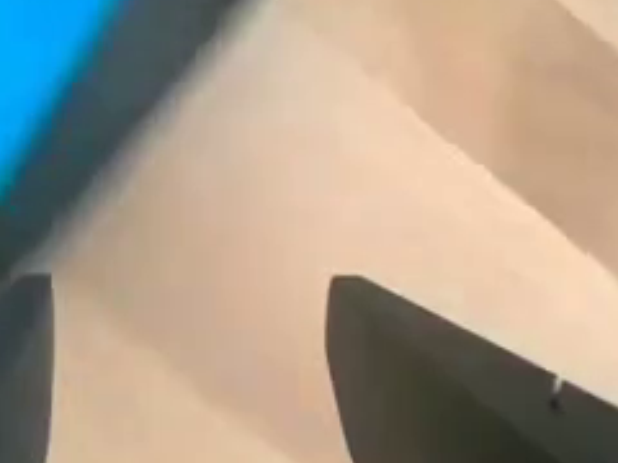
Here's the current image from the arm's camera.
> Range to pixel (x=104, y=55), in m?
approx. 0.196 m
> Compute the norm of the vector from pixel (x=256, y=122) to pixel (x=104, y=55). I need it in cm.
approx. 4.3 cm
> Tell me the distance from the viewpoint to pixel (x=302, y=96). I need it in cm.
approx. 21.8 cm
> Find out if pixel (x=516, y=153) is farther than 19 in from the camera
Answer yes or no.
no
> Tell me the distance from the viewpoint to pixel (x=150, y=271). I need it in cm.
approx. 21.2 cm
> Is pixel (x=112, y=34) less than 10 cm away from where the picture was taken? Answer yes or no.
no
